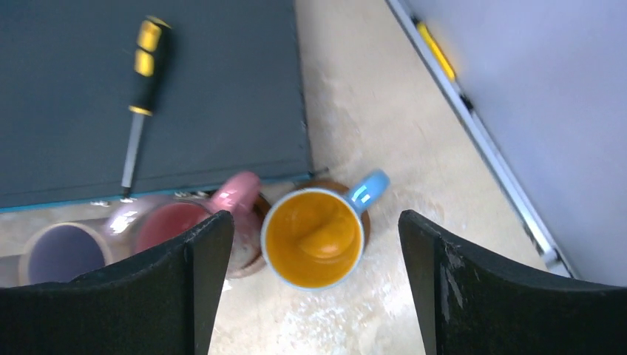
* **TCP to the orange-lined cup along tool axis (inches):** 4.1
